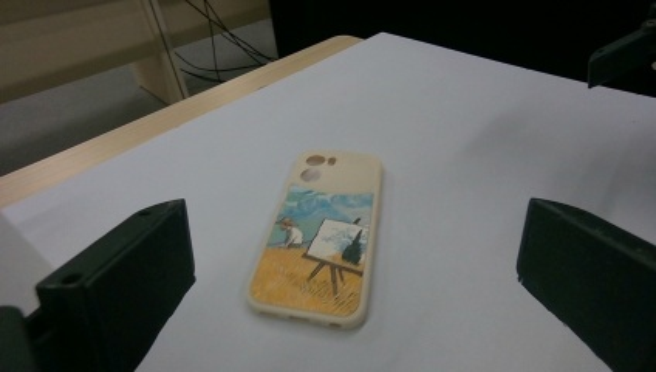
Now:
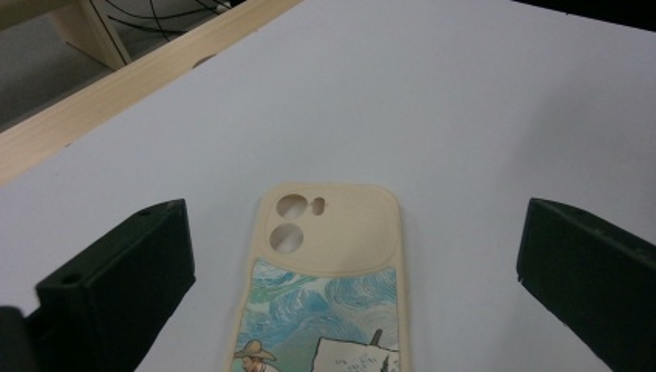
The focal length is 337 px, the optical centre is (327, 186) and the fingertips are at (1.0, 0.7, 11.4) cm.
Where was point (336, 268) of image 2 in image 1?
[338, 190]
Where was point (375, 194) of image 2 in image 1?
[367, 157]
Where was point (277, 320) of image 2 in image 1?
[301, 209]
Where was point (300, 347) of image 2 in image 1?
[313, 221]
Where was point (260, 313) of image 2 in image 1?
[292, 206]
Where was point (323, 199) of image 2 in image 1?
[335, 158]
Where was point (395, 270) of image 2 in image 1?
[373, 194]
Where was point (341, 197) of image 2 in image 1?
[346, 158]
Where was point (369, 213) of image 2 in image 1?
[362, 166]
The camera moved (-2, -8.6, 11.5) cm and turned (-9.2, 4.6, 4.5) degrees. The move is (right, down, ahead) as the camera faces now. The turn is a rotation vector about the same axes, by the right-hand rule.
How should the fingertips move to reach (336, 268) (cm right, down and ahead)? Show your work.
Same point in image 1: (338, 190)
Lens distortion: small
With the camera's turn undone = (338, 190) rotated by (9.2, -4.6, -4.5) degrees = (309, 136)
Disparity in y = 136 - 268 = -132 px
Pixels from centre = 136 - 186 = -50 px
Depth = (focal length · move down - pixels from centre · move ahead) / disparity = (337 · (-8.6) - (-50) · 11.5) / (-132) = (-2898.2 - (-575)) / (-132) = -2323.2 / (-132) = 17.6 cm
Right of the camera = (x - centre x) · depth / focal length = (336 - 327) · 17.6 / 337 = 0.5 cm
Down from the camera = (y - centre y) · depth / focal length = (268 - 186) · 17.6 / 337 = 4.3 cm
Offset = (right, down, depth) - fingertips = (0.5, 4.3, 17.6) - (1.0, 0.7, 11.4) = (-0.5, 3.6, 6.2) cm
Between the fingers? no
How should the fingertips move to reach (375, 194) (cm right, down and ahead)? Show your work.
Same point in image 1: (367, 157)
Lens distortion: small
With the camera's turn undone = (367, 157) rotated by (9.2, -4.6, -4.5) degrees = (336, 100)
Disparity in y = 100 - 194 = -94 px
Pixels from centre = 100 - 186 = -86 px
Depth = (focal length · move down - pixels from centre · move ahead) / disparity = (337 · (-8.6) - (-86) · 11.5) / (-94) = (-2898.2 - (-989)) / (-94) = -1909.2 / (-94) = 20.3 cm
Right of the camera = (x - centre x) · depth / focal length = (375 - 327) · 20.3 / 337 = 2.9 cm
Down from the camera = (y - centre y) · depth / focal length = (194 - 186) · 20.3 / 337 = 0.5 cm
Offset = (right, down, depth) - fingertips = (2.9, 0.5, 20.3) - (1.0, 0.7, 11.4) = (1.9, -0.2, 8.9) cm
Between the fingers? no
